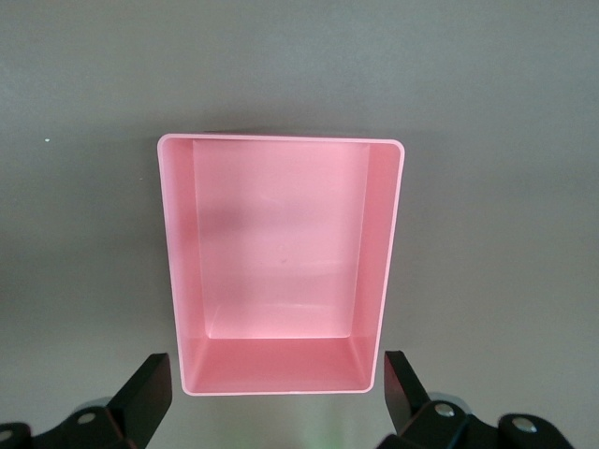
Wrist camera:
Operator: How far apart are the surface at (x=383, y=144) and the surface at (x=70, y=394) in real space, point to point? Answer in m. Reply in plain English.
Robot: Straight line: 0.594 metres.
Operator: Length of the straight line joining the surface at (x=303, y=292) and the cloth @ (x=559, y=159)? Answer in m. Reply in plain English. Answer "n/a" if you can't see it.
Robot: n/a
Operator: Is a pink bin visible?
Robot: Yes.
Operator: Please report the distance between the lens and the surface at (x=134, y=408). Answer in m. Reply in plain English.
Robot: The depth is 0.116 metres.
